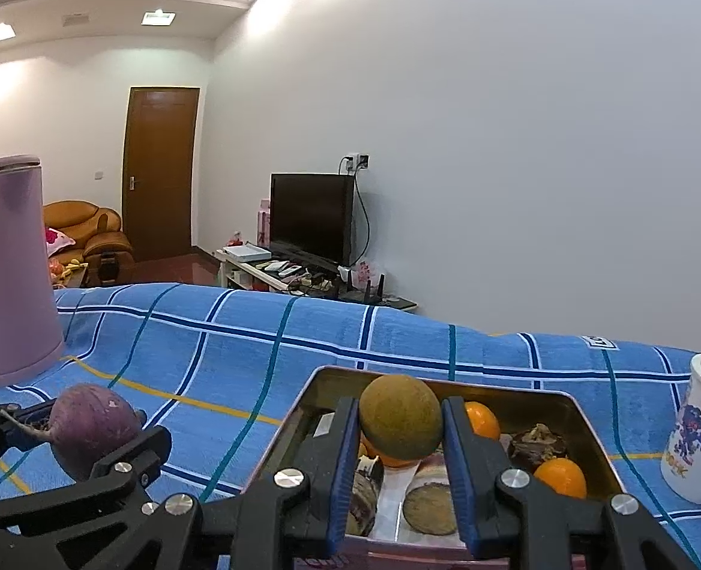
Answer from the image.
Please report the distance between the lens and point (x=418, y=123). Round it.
The depth is 151 cm.
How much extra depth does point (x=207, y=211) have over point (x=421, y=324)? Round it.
342 cm more distance.
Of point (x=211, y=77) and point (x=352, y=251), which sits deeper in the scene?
That would be point (x=211, y=77).
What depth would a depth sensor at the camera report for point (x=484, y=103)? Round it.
125 cm, roughly.
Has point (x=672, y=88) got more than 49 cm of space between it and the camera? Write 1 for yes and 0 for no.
1
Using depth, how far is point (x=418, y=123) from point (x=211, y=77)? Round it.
~334 cm
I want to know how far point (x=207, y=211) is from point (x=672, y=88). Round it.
Around 398 cm.
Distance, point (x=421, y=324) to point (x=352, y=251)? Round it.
Just about 158 cm.
